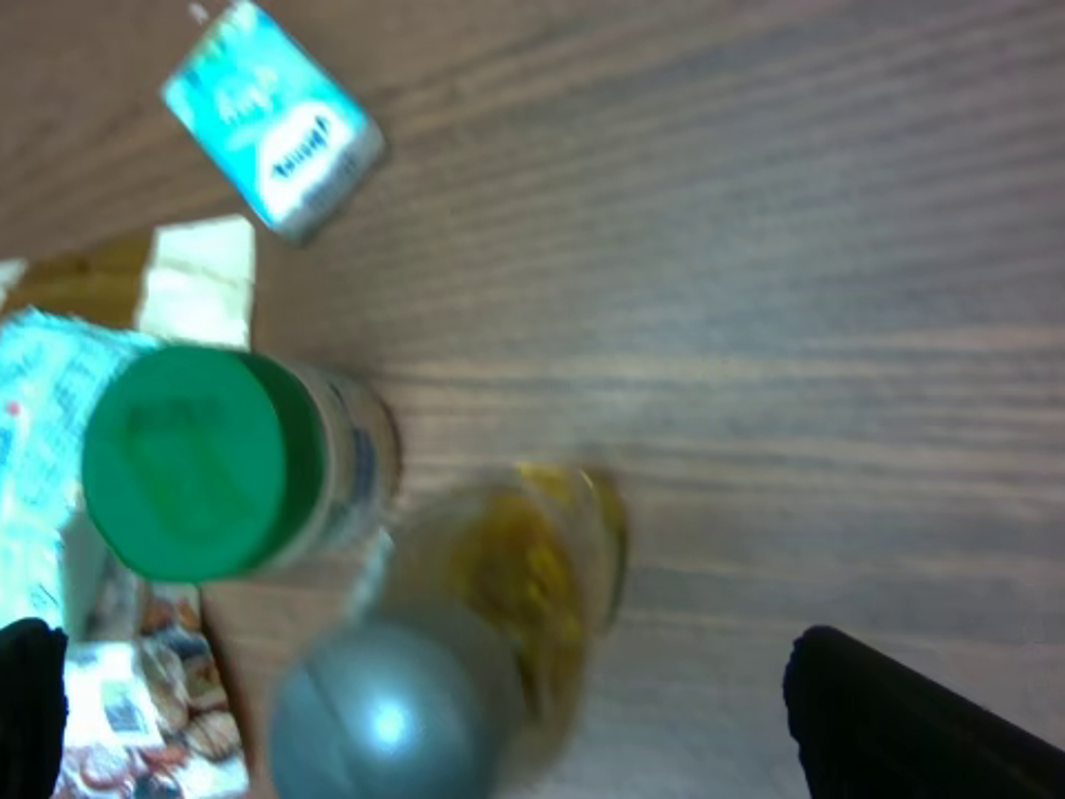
Ignore everything else; how wide is the green-lidded jar near x=240, y=442?
Answer:
5.8cm
What's the distance to the green-lidded jar near x=240, y=442 from the camera position?
Answer:
18.7cm
how long the green-lidded jar near x=240, y=442 in real life
Answer:
9.6cm
Tell me how far into the scene the teal packet near x=296, y=143 sits, measured from the camera.
Answer:
25.4cm
